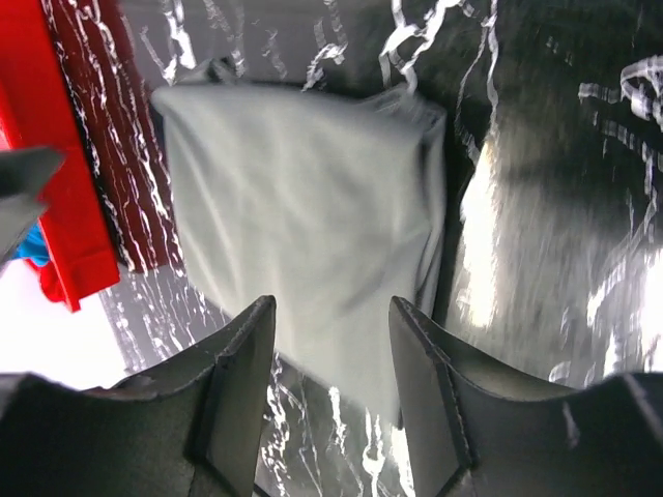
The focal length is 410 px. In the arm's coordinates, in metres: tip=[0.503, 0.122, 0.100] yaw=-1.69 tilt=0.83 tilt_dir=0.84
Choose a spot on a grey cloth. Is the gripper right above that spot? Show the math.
Grey cloth: at (309, 194)
Where the gripper would land: (434, 243)
Offset right in the picture ≈ -0.075 m
Offset up in the picture ≈ 0.014 m
Picture right, in the arm's axes = (cos(yaw), sin(yaw)) = (cos(-1.69), sin(-1.69)) = (-0.119, -0.993)
Picture up, in the arm's axes = (-sin(yaw), cos(yaw)) = (0.993, -0.119)
Move = offset right * picture right + offset up * picture up = -0.075 * (-0.119, -0.993) + 0.014 * (0.993, -0.119) = (0.023, 0.073) m
New position = tip + move = (0.503, 0.122) + (0.023, 0.073) = (0.526, 0.195) m
Distance to move = sqrt(0.023^2 + 0.073^2) = 0.077 m
Lined up (within 0.02 m)? 0.077 >= 0.02, so no
